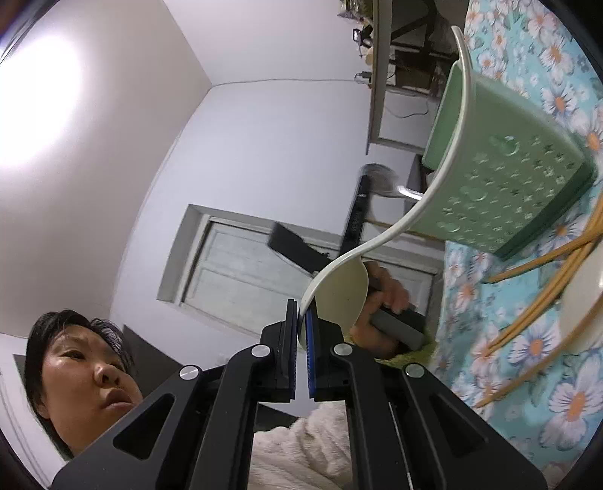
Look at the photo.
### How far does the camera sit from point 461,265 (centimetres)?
30

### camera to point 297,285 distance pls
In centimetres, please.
180

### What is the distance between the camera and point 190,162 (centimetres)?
199

